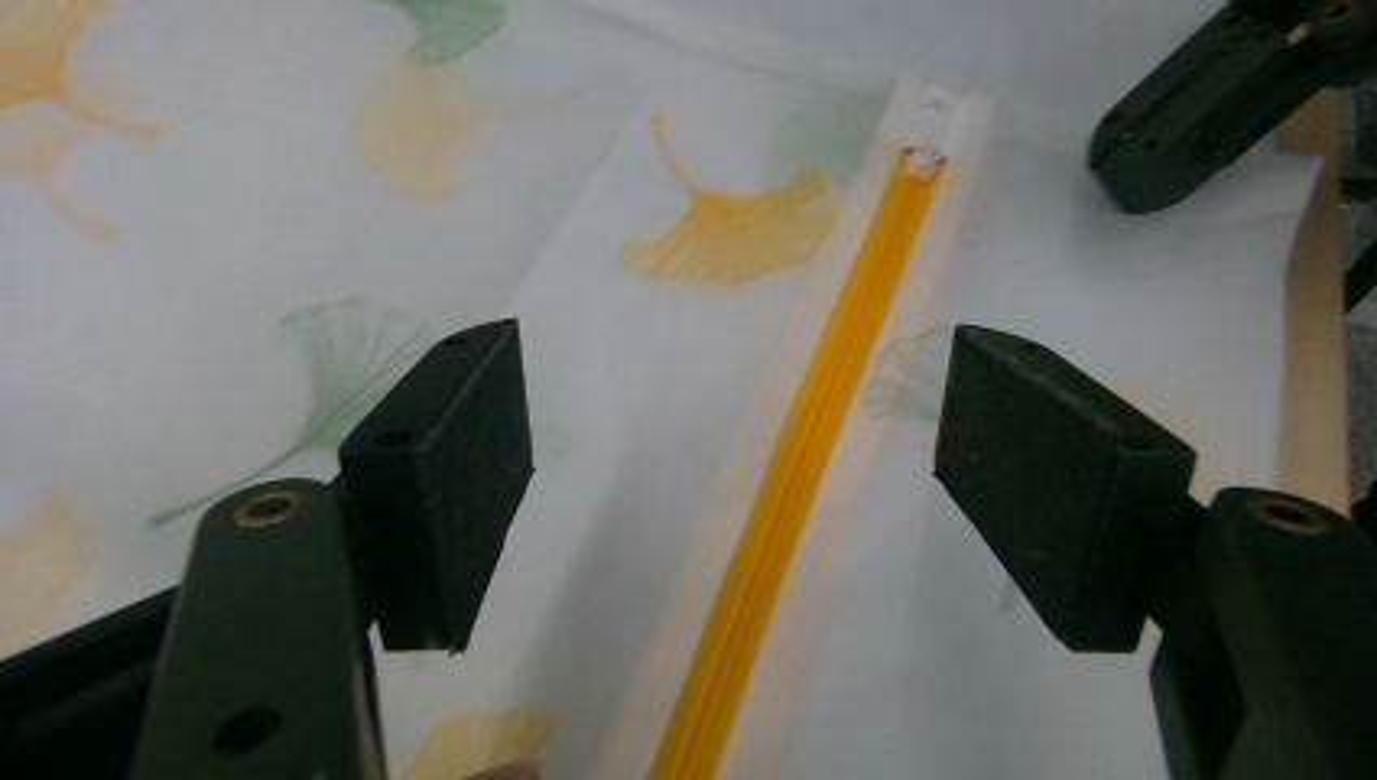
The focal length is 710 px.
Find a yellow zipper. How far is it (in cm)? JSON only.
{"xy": [738, 622], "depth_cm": 13.1}
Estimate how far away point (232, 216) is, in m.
0.168
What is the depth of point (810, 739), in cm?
12.2
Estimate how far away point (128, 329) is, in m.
0.150
